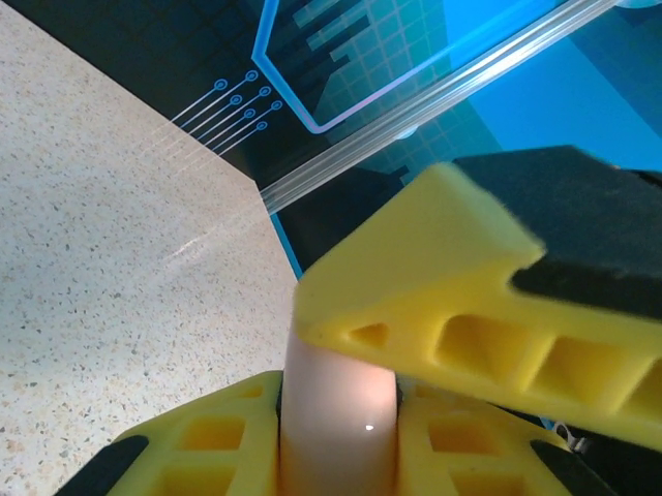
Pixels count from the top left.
Would you say the spot at pixel <218, 165> or the pale pink round charging case located at <336, 413> is farther from the camera? -> spot at pixel <218, 165>
Looking at this photo, what's the depth of the spot at pixel <62, 274>? Use m. Leave out the unit. -> 0.259
Please report the distance between the lens and the spot at pixel <549, 34>. Use m. Leave out the unit. -> 0.675
From the camera's point of view, is the spot at pixel <176, 167> or the spot at pixel <86, 90> farther away? -> spot at pixel <176, 167>
